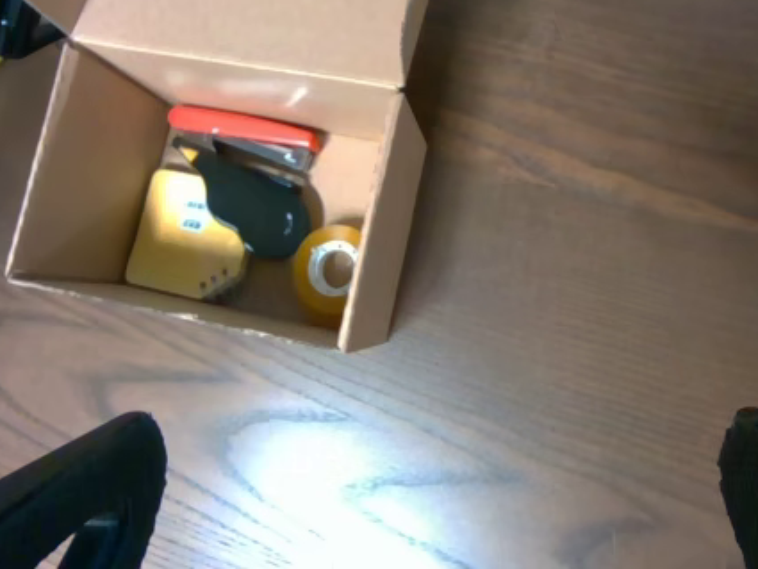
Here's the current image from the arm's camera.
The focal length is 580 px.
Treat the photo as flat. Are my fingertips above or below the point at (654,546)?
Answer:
In the photo, the fingertips are above the point at (654,546).
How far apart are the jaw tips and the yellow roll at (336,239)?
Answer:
It measures 28.1 centimetres.
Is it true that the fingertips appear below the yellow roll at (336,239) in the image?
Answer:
Yes.
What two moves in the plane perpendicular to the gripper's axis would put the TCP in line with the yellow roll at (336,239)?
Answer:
You'd move 6.4 centimetres to the left and 7.8 centimetres down.
